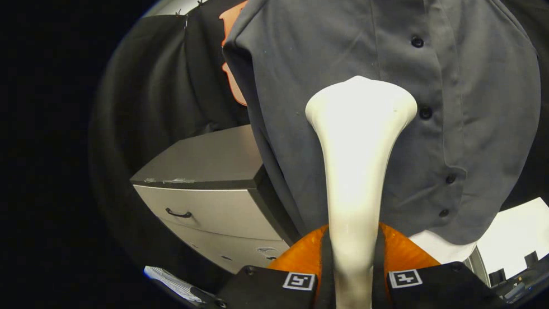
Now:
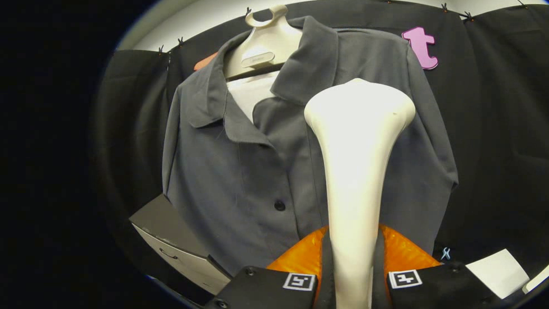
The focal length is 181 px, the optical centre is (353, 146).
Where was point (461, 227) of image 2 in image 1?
hidden
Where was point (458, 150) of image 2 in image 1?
hidden
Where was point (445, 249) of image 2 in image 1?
hidden
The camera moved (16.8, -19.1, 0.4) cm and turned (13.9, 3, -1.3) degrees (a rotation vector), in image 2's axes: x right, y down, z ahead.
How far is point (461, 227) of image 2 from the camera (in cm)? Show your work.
In image 1: hidden, so can't triangulate
Estimated depth ≈ 100.9 cm
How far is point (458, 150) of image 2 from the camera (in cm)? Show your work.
In image 1: hidden, so can't triangulate
Estimated depth ≈ 89.4 cm
